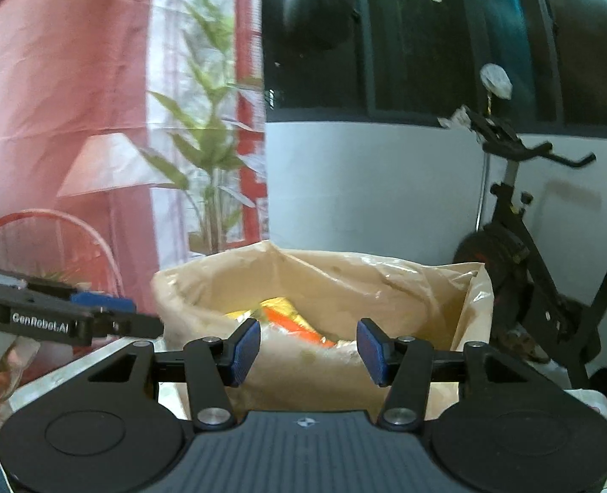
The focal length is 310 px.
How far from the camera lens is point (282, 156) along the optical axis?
46.97 inches

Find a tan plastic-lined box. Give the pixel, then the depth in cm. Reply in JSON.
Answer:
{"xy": [394, 280], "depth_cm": 34.7}

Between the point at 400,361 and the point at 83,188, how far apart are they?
64.9cm

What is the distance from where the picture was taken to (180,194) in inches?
28.12

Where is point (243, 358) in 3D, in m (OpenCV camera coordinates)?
(-0.020, 0.037, 0.100)

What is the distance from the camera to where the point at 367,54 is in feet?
4.258

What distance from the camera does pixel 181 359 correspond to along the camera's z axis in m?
0.087

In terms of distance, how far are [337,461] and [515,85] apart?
6.271ft

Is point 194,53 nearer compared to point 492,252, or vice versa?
point 194,53

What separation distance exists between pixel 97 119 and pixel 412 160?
124.0 centimetres

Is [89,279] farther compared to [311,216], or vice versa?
[311,216]

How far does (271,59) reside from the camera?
125.7 cm

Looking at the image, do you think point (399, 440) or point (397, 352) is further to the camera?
point (397, 352)

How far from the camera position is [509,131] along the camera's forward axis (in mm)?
1056

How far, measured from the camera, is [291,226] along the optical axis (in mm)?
1265

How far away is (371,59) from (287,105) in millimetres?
484

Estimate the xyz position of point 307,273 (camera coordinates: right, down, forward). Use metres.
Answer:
(0.005, 0.036, 0.414)

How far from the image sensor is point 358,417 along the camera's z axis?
5.6 cm
